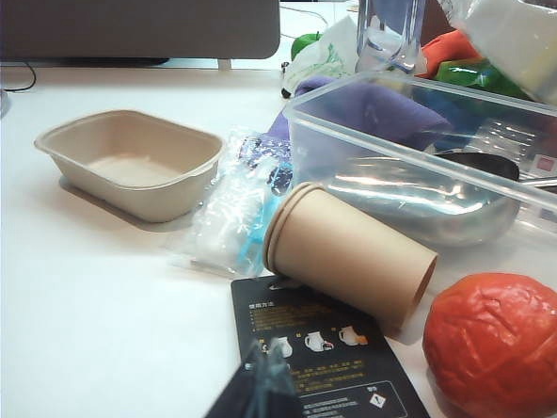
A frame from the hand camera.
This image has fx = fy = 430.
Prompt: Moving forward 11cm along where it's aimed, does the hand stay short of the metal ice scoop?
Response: yep

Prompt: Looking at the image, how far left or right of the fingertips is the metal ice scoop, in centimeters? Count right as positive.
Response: 7.9

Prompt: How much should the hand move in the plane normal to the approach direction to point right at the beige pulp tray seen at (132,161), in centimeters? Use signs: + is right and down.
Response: (-18.4, 11.4)

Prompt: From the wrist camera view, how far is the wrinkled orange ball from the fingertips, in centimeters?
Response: 14.2

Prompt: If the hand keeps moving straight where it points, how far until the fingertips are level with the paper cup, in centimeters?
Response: 14.2

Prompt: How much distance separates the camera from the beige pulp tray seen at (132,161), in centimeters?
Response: 46.0

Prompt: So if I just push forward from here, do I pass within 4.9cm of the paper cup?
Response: nope

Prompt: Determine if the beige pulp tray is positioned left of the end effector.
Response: yep

